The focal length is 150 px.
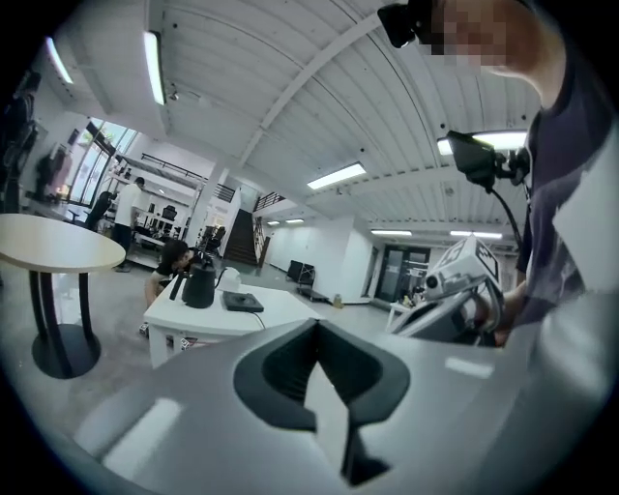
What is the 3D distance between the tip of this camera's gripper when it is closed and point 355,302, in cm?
519.4

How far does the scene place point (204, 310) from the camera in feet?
1.482

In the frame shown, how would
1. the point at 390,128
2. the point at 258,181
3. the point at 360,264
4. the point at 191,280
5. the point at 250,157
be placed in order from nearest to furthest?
1. the point at 191,280
2. the point at 390,128
3. the point at 250,157
4. the point at 258,181
5. the point at 360,264

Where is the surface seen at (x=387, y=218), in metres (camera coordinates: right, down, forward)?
(2.182, -0.847, 4.006)

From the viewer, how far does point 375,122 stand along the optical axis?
4.551 ft

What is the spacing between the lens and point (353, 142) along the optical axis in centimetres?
183.8

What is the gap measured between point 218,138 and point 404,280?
6828 mm

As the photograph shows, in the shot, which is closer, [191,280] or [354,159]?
[191,280]

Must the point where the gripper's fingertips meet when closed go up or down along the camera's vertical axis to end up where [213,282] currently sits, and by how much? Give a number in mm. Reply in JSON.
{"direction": "down", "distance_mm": 91}

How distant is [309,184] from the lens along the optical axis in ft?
8.592

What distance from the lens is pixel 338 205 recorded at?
4.069 m

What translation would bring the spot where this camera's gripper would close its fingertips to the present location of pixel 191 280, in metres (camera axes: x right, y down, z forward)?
(-0.458, 0.070, 0.335)

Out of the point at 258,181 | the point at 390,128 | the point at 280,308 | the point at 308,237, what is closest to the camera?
the point at 280,308

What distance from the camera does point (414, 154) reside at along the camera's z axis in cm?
162.8

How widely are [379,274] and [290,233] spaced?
415.4 centimetres

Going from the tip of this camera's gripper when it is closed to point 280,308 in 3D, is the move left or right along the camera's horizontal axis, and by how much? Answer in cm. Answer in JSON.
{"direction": "left", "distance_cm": 18.6}

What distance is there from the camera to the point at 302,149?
2.270 m

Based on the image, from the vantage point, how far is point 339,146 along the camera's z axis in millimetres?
1998

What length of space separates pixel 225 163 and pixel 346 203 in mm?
3158

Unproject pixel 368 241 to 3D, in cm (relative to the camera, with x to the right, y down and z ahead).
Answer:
(191.4, -22.1, 484.5)

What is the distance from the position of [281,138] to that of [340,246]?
3.209 metres

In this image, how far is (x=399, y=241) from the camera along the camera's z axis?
482.9 cm

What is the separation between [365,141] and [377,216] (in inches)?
103.62

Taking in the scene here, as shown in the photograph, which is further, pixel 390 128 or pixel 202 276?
pixel 390 128

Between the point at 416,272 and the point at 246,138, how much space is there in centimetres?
622.5

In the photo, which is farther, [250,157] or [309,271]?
[309,271]

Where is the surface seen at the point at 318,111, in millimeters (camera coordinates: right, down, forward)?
(68, -1733, 1462)
